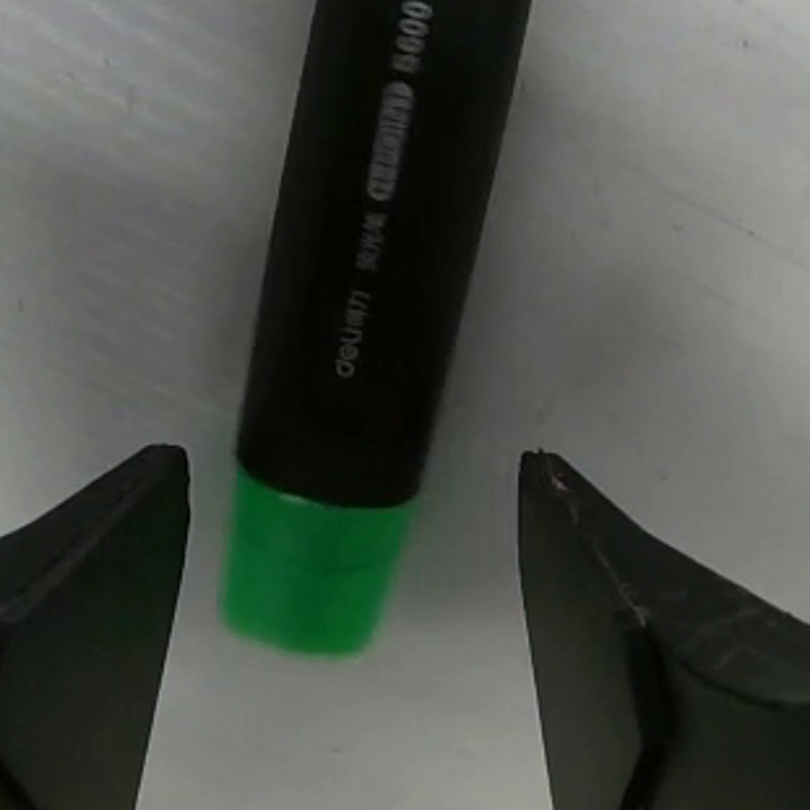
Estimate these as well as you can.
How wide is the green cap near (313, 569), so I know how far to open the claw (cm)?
Approximately 2.4 cm.
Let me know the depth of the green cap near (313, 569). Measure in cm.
Approximately 15.0 cm.
